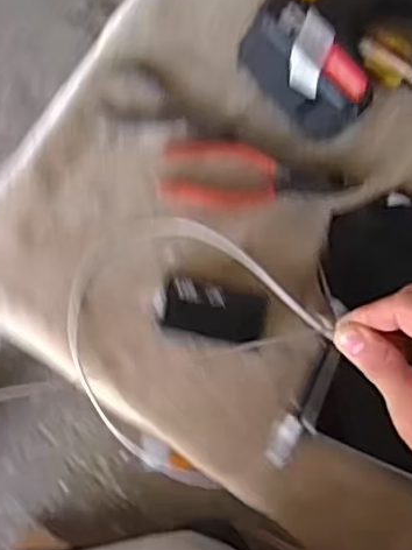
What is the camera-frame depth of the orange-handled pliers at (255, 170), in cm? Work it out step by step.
Edges: (160, 187), (350, 187)
Real size parallel to the image plane: about 15.3 cm
Size in the image = 350 - 160 = 190 px
Focal length: about 670 px
Depth = focal length * real size / size in the image = 670 * 15.3 / 190 = 54.0 cm
